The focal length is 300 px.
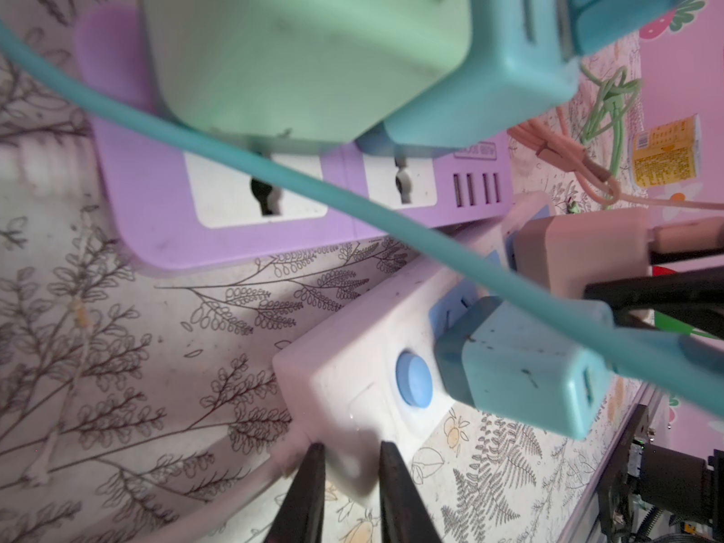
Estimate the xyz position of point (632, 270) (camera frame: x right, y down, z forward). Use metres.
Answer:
(0.105, 0.000, 0.121)

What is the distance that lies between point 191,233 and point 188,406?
0.054 m

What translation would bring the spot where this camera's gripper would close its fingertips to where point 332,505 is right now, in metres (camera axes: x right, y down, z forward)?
(-0.008, 0.033, 0.026)

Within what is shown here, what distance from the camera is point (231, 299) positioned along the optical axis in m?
0.098

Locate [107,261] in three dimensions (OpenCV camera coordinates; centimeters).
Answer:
(-6.7, -0.2, 7.8)

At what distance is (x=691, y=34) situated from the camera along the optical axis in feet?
1.660

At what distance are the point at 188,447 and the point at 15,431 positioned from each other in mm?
38

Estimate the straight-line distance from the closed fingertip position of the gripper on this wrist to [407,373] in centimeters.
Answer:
3.1

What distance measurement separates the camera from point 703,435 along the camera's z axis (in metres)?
0.553

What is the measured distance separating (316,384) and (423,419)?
0.157ft

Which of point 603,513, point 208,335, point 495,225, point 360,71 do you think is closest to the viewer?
point 360,71

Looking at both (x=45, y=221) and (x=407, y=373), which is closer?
(x=45, y=221)

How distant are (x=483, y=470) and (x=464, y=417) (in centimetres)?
4.1

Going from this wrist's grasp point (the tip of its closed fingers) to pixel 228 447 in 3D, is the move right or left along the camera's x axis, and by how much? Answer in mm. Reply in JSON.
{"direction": "left", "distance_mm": 40}

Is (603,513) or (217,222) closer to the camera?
(217,222)

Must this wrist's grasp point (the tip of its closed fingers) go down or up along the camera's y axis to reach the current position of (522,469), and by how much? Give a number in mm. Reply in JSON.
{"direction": "down", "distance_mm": 82}

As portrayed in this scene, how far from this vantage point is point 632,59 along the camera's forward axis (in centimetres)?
46.5

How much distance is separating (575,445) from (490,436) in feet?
0.537

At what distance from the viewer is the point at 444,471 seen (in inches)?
6.40

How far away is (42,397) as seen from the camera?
6.9cm

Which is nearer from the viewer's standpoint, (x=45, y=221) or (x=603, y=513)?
(x=45, y=221)

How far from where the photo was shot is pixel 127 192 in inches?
2.27

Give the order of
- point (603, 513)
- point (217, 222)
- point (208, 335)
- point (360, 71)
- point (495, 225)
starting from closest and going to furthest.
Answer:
1. point (360, 71)
2. point (217, 222)
3. point (208, 335)
4. point (495, 225)
5. point (603, 513)

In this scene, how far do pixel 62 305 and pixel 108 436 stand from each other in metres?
0.034

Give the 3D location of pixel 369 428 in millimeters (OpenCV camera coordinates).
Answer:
(2, 46, 93)

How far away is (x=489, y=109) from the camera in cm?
7.2

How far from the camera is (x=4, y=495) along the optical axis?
64mm
